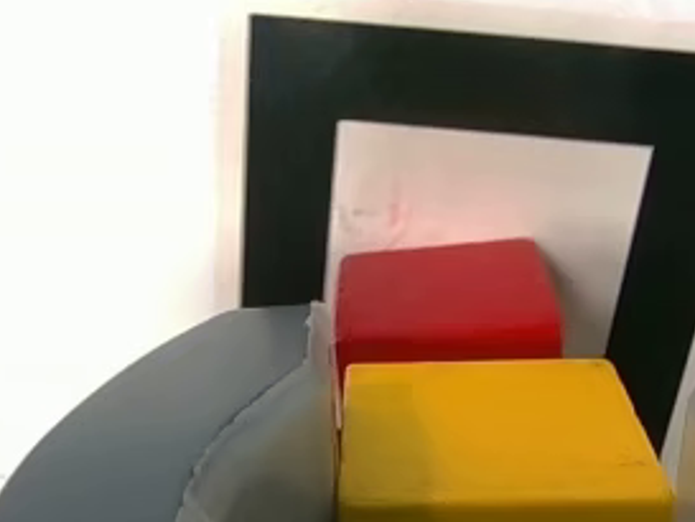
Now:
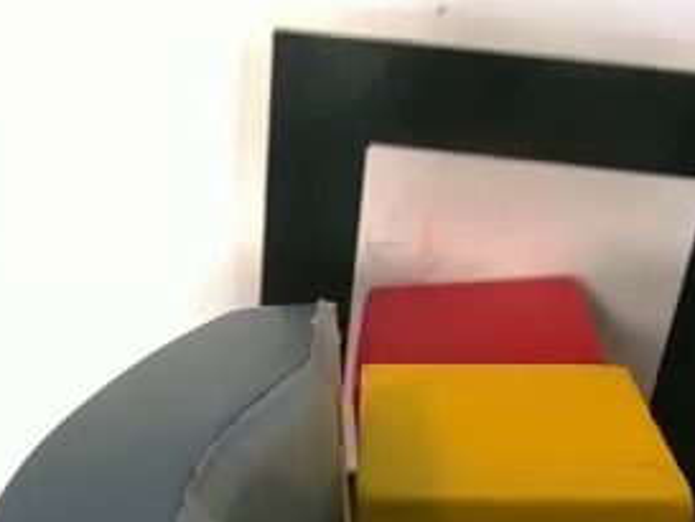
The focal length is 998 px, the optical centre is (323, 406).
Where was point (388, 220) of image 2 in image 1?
[358, 191]
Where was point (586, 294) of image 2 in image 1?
[543, 255]
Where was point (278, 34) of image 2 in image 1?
[254, 18]
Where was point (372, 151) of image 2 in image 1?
[342, 128]
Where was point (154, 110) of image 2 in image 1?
[137, 93]
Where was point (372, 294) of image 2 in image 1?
[345, 261]
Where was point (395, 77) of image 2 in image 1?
[362, 58]
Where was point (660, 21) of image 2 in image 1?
[602, 2]
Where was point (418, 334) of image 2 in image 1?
[390, 295]
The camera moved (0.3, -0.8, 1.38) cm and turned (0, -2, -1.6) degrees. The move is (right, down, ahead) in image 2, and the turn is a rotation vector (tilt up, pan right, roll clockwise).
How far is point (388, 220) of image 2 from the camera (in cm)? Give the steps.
In image 1: (358, 191)
Lens distortion: small
With the camera's turn undone = (358, 191) rotated by (0, 2, 1.6) degrees = (399, 192)
Parallax in y = 192 - 220 = -28 px
Pixels from centre = 192 - 406 = -214 px
Depth = (focal length * move down - pixels from centre * move ahead) / parallax = (998 * (-0.8) - (-214) * 1.38) / (-28) = (-798.4 - (-295.32)) / (-28) = -503.08 / (-28) = 18.0 cm
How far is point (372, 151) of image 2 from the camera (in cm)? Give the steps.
In image 1: (342, 128)
Lens distortion: small
With the camera's turn undone = (342, 128) rotated by (0, 2, 1.6) degrees = (385, 129)
Parallax in y = 129 - 151 = -22 px
Pixels from centre = 129 - 406 = -277 px
Depth = (focal length * move down - pixels from centre * move ahead) / parallax = (998 * (-0.8) - (-277) * 1.38) / (-22) = (-798.4 - (-382.26)) / (-22) = -416.14 / (-22) = 18.9 cm
